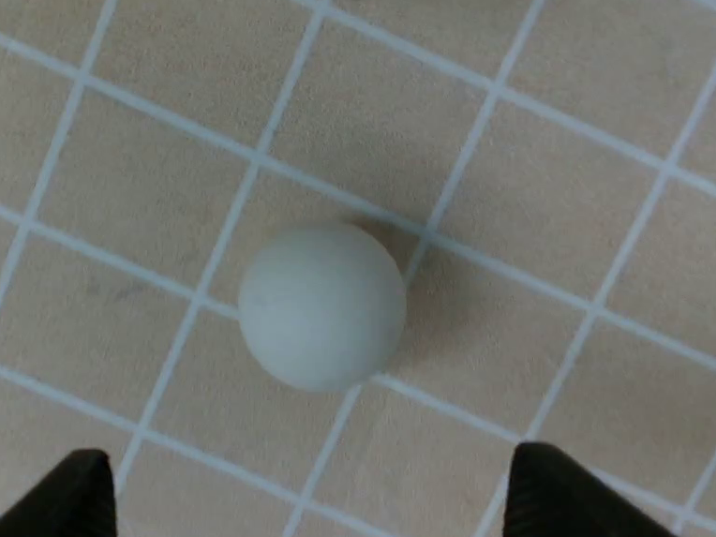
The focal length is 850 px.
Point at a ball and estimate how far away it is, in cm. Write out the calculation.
Position in the image: (321, 302)
Edge pixels: (238, 307), (405, 307)
Span in the image = 405 − 238 = 167 px
Real span ≈ 3.8 cm
Depth = focal length × real span ÷ span in the image = 850 × 3.8 ÷ 167 = 19.3 cm
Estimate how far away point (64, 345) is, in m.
0.225
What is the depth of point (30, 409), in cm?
22.8
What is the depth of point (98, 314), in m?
0.224
